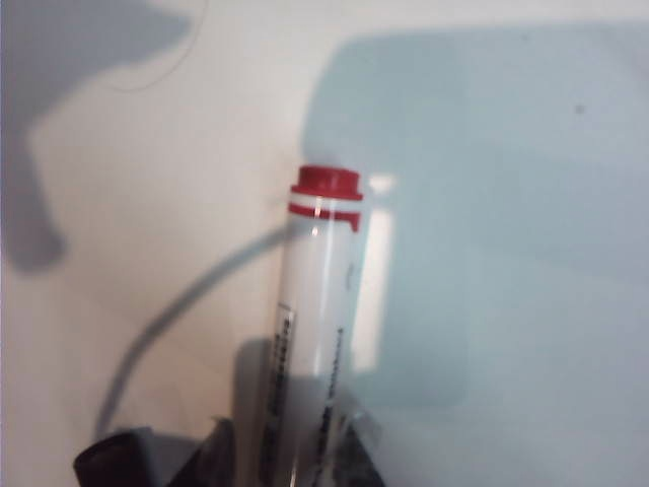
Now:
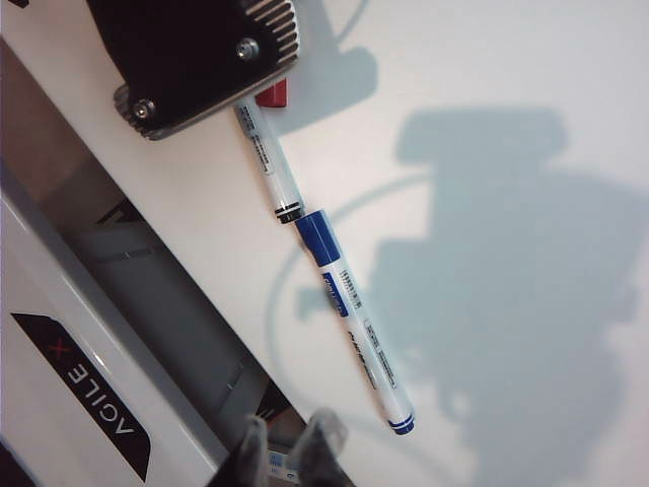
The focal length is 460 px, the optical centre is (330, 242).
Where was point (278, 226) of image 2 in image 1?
out of view
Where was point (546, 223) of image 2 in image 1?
out of view
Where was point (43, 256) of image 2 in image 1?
out of view
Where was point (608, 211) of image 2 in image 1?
out of view
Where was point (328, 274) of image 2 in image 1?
out of view
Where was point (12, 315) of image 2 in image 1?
out of view
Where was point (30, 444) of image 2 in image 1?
out of view
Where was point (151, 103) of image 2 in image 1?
moved
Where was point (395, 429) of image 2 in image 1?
out of view
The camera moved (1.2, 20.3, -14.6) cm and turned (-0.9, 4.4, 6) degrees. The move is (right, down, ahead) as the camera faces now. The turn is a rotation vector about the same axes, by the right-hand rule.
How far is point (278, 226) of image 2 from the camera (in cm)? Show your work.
Match in image 1: out of view, so can't triangulate
Estimated depth ≈ 28.4 cm
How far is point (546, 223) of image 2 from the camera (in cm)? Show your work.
Match in image 1: out of view, so can't triangulate
Estimated depth ≈ 26.1 cm
